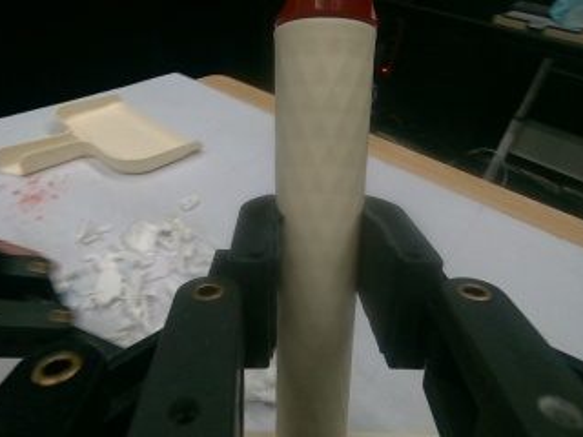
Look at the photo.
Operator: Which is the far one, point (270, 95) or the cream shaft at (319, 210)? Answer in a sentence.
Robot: Comparing point (270, 95) with the cream shaft at (319, 210), the object at greater depth is point (270, 95).
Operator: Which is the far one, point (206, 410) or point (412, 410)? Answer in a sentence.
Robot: Comparing point (206, 410) with point (412, 410), the object at greater depth is point (412, 410).
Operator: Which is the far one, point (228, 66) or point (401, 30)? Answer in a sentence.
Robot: Comparing point (228, 66) with point (401, 30), the object at greater depth is point (401, 30).
